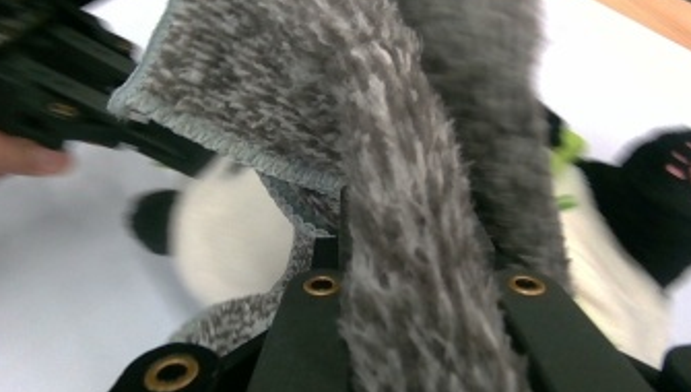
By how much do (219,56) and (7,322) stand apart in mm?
267

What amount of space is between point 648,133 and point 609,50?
0.074 metres

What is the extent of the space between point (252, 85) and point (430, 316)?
67 mm

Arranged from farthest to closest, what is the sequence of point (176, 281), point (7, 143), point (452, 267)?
1. point (176, 281)
2. point (7, 143)
3. point (452, 267)

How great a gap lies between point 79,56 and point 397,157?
0.195 meters

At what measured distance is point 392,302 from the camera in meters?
0.064

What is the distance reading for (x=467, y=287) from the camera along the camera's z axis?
65 millimetres

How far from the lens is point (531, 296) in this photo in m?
0.073

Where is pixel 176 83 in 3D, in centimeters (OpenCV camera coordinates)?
(-3.8, -2.5, 10.1)

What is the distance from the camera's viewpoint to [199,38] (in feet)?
0.335

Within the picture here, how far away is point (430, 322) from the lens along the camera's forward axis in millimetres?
62

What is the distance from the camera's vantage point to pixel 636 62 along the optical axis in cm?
30.0

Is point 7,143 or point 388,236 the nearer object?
point 388,236

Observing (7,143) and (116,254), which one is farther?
(116,254)

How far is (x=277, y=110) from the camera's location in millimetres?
104

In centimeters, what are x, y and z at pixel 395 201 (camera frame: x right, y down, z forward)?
(0.8, 0.1, 6.9)

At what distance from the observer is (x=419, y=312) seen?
63 millimetres

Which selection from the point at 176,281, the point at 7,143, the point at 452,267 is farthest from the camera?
the point at 176,281

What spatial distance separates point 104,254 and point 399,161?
0.273m

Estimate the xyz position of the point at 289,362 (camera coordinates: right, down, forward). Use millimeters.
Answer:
(-7, 22, 61)

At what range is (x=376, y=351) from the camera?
0.062 metres

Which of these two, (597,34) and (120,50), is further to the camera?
(597,34)
